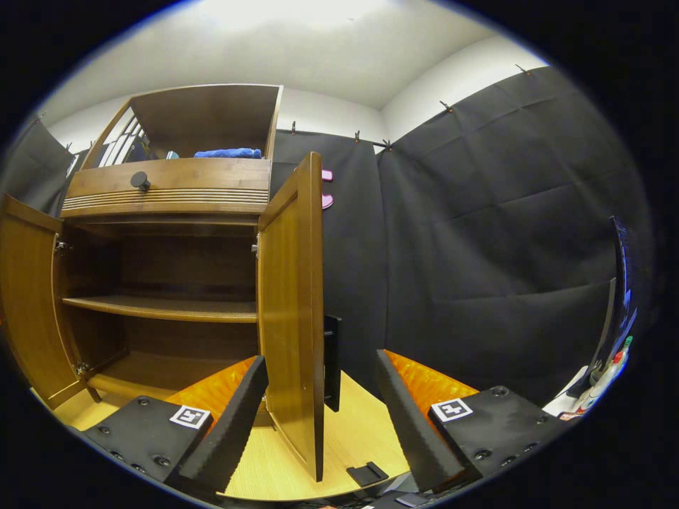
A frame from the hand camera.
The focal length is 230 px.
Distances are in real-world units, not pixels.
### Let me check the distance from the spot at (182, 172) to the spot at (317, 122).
2223 millimetres

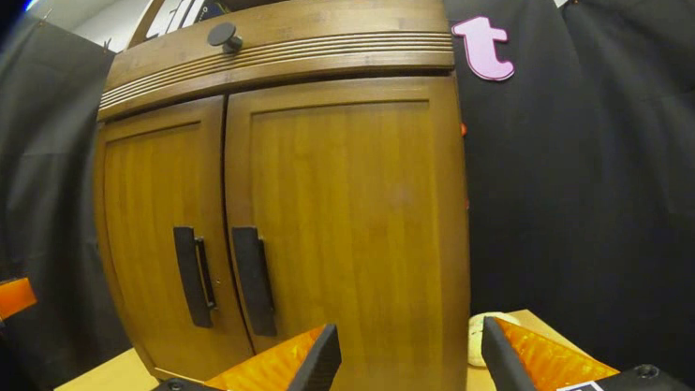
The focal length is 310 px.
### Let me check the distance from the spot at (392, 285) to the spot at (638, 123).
942 millimetres

